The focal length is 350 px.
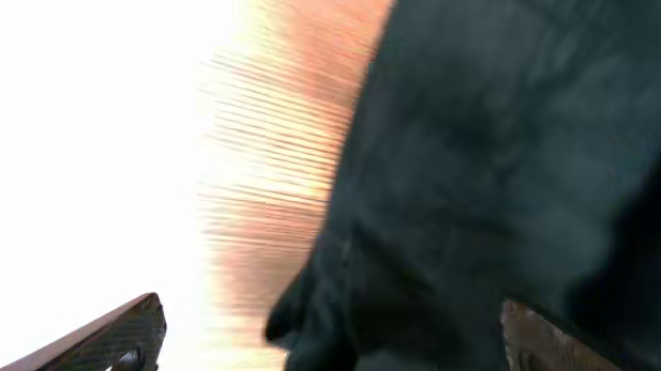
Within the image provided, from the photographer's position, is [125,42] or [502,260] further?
[502,260]

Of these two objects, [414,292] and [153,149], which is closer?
[153,149]

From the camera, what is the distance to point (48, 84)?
0.121 meters

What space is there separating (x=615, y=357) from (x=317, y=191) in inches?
4.62

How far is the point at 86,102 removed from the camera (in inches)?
4.94

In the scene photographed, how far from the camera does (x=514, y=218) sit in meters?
0.193

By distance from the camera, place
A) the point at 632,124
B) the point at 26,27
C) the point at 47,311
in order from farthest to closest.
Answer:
the point at 632,124, the point at 47,311, the point at 26,27

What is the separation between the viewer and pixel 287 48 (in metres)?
0.136

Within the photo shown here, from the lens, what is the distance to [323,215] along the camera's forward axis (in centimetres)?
16.4

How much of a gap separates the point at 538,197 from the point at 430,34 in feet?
0.366

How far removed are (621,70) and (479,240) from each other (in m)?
0.113

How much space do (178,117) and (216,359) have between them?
12.4cm

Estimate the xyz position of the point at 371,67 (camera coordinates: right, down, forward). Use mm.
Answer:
(17, -50, 146)

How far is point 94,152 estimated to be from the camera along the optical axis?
132 millimetres

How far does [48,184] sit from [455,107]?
0.568 ft

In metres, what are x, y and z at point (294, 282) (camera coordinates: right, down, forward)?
(-0.018, 0.049, 0.173)

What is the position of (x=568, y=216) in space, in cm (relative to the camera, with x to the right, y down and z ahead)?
(13.9, 1.8, 20.0)

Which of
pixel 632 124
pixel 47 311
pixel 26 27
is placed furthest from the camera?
pixel 632 124

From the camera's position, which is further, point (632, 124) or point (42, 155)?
point (632, 124)

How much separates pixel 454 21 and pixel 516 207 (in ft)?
0.349

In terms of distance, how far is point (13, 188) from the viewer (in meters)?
0.129

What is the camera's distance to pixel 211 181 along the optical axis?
146 mm

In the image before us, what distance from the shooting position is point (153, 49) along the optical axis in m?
0.125
